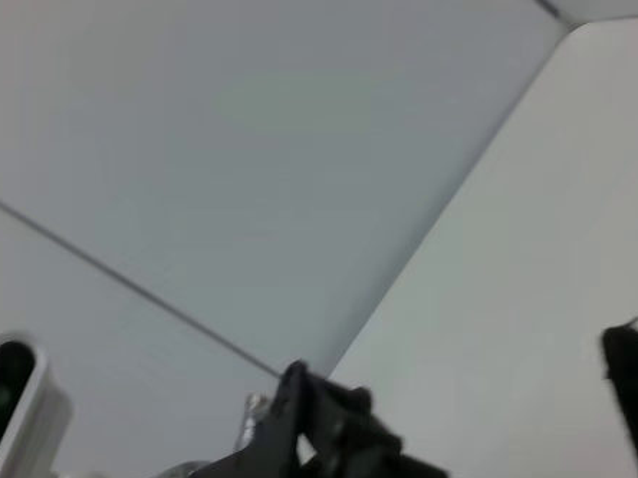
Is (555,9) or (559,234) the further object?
(555,9)

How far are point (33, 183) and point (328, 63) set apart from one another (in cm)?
25.8

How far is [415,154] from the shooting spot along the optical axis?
76.6 cm

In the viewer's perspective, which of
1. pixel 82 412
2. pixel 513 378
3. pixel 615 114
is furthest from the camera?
pixel 82 412

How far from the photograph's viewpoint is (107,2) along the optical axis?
660 mm

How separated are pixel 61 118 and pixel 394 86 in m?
0.279

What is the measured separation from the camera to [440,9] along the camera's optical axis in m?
0.748

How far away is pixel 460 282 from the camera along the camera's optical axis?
668 mm

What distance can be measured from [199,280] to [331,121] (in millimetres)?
176

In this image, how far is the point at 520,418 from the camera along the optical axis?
532mm

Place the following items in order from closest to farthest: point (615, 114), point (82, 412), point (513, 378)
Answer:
point (513, 378) < point (615, 114) < point (82, 412)

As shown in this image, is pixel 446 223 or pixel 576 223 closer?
pixel 576 223

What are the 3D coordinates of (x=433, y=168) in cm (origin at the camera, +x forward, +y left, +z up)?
(77.4, -10.1, 6.3)

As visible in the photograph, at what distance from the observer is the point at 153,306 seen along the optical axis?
0.722m

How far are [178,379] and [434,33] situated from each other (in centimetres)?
36.9

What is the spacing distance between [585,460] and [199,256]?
1.190ft

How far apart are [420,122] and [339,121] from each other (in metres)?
0.074

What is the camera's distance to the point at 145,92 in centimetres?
68.3

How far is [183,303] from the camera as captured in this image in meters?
0.729

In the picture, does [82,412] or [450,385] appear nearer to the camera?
[450,385]

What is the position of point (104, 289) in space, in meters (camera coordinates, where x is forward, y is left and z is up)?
(0.704, 0.175, -0.041)

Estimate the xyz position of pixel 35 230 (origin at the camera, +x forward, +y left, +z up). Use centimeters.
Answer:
(67.8, 22.3, 0.7)

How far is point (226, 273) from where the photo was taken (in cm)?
73.6
